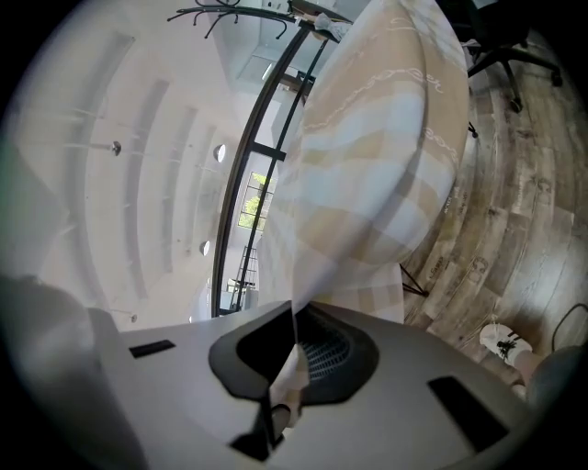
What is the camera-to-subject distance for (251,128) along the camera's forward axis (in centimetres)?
67.8

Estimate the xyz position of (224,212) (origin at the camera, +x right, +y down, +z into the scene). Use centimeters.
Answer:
(-45.4, -13.5, 80.7)

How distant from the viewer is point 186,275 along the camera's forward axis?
384.6 cm

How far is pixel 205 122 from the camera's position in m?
3.29

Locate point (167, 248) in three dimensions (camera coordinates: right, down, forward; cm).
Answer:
(-392.2, 43.2, 330.6)

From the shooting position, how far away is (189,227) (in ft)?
14.18

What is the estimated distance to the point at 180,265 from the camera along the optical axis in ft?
12.34

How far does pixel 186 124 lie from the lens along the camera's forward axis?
8.659ft

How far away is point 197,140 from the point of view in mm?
3349

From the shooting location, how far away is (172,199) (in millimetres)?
3223

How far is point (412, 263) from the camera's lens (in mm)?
595
